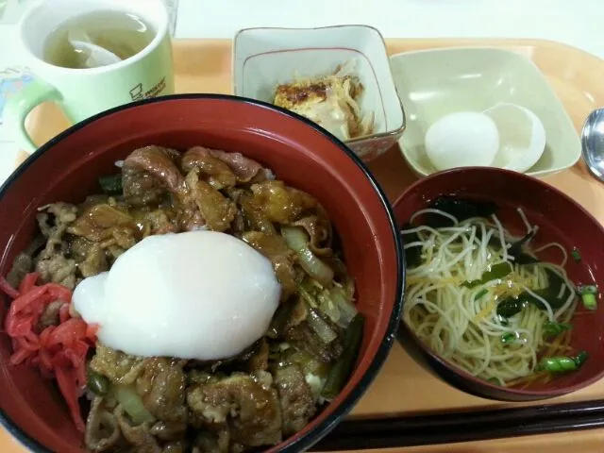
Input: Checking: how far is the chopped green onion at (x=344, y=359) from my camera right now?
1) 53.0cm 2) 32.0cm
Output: 2)
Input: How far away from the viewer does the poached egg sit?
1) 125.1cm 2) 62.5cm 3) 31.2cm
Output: 3)
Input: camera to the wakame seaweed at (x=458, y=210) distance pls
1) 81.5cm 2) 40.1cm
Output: 2)
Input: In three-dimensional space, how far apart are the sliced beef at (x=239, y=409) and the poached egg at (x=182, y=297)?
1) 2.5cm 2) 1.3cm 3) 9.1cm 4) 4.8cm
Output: 4)
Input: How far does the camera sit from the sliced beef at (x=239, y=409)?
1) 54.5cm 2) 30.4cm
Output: 2)
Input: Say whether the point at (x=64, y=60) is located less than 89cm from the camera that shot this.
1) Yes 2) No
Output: 1)
